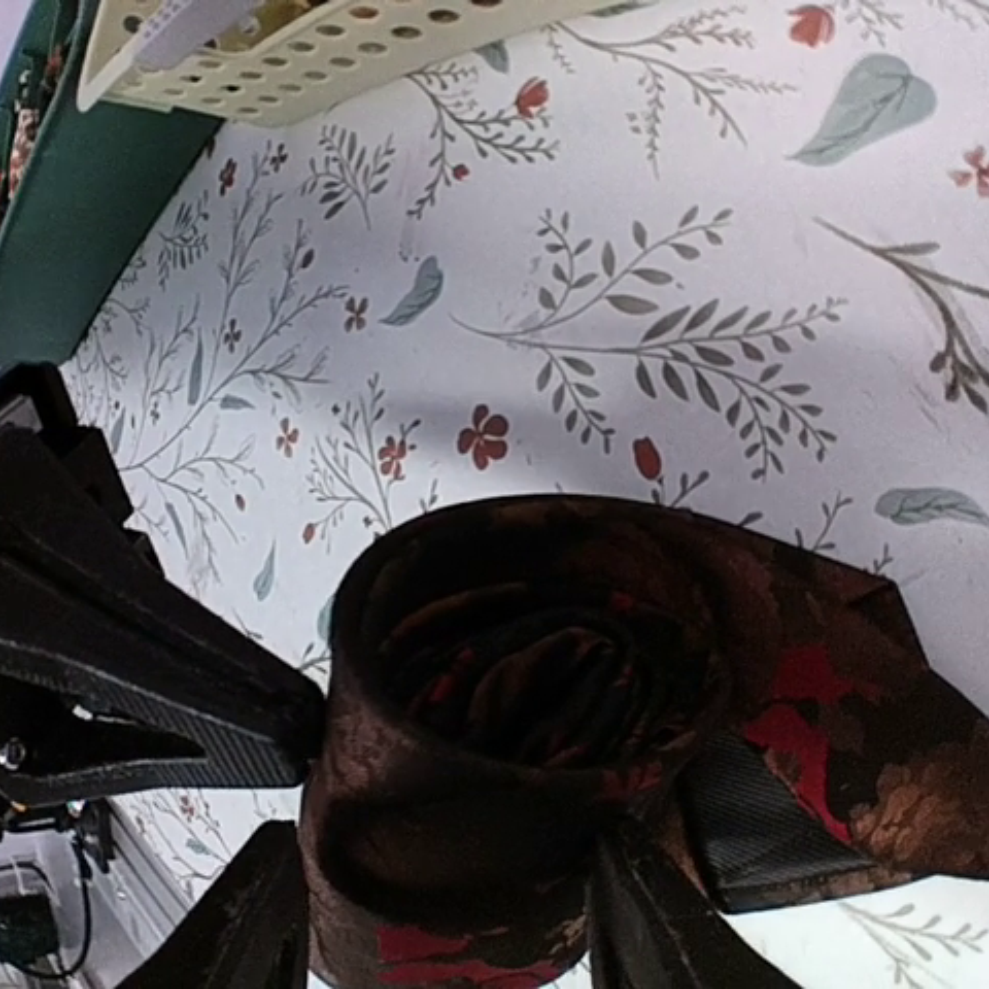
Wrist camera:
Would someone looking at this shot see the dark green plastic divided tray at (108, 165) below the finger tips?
No.

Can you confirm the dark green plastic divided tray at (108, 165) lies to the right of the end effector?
No.

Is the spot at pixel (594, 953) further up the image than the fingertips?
No.

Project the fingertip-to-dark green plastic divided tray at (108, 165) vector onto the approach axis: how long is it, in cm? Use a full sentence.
Ignoring sideways offset, the dark green plastic divided tray at (108, 165) is ahead of the fingertips along the tool axis by 26.5 centimeters.

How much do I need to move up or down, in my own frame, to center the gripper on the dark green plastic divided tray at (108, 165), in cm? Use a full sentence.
For the arm to point straight at the dark green plastic divided tray at (108, 165), its up/down shift in the gripper's own frame is 10.5 centimeters up.

